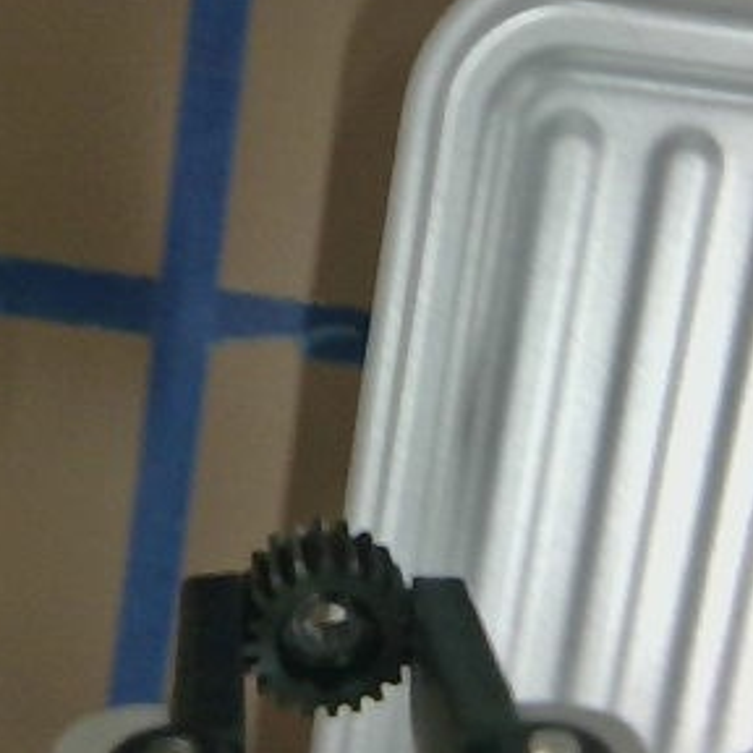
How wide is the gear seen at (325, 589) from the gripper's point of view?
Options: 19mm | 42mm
19mm
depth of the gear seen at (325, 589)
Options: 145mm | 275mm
145mm
